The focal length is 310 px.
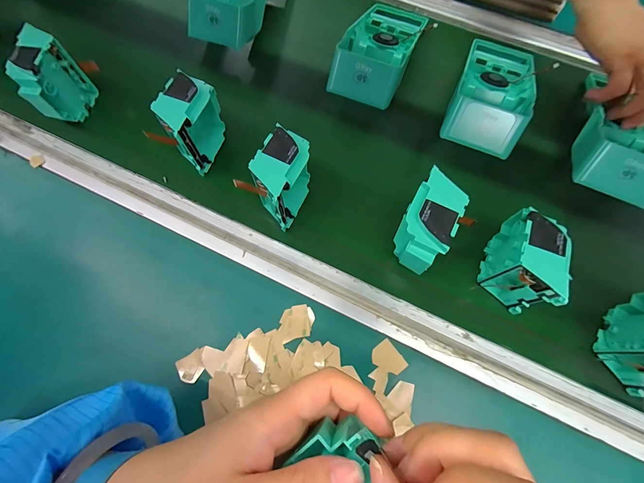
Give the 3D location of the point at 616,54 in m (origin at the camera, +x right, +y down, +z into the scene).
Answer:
(0.291, -0.184, 0.302)

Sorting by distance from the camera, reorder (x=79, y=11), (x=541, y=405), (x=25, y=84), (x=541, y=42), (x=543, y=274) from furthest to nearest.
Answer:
(x=79, y=11)
(x=541, y=42)
(x=25, y=84)
(x=541, y=405)
(x=543, y=274)

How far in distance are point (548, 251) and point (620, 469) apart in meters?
0.194

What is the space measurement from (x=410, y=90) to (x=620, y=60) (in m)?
0.206

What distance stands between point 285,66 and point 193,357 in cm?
37.5

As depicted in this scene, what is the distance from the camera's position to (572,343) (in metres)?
0.293

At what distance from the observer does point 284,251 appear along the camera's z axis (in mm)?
321

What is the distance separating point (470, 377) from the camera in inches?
11.16

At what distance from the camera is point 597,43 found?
0.308 m

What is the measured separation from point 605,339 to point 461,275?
136 mm

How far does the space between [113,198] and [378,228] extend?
29.2 cm

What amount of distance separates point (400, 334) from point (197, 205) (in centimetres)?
25.0

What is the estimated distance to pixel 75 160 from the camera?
1.165 feet

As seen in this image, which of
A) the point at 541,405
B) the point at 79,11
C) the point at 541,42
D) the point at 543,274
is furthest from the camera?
the point at 79,11

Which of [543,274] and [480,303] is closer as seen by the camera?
[543,274]

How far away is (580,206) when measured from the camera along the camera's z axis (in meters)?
0.361

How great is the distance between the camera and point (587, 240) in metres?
0.339

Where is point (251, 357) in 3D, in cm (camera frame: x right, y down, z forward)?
(-6.4, 10.5, 28.4)

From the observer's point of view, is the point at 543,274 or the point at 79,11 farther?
the point at 79,11

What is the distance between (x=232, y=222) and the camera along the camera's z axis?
0.332 meters

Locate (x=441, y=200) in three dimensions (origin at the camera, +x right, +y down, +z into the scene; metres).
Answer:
(0.101, -0.034, 0.261)

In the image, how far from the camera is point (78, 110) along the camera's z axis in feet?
1.215
